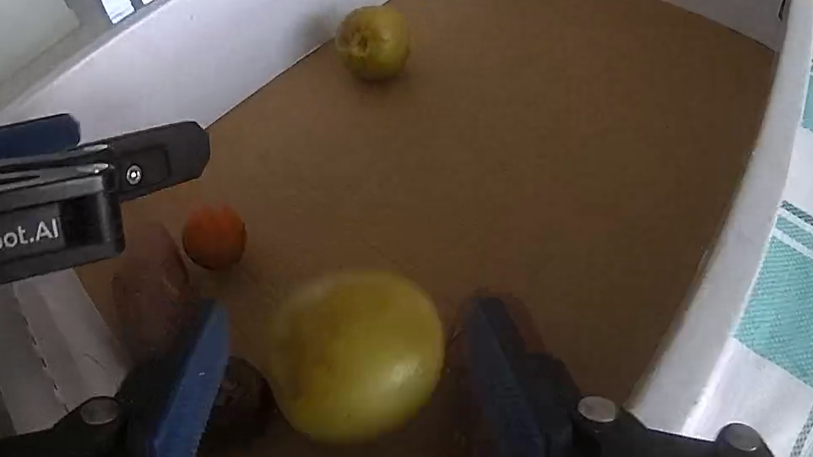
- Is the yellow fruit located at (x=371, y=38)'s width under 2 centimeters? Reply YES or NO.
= NO
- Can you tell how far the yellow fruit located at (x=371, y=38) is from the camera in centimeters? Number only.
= 30.5
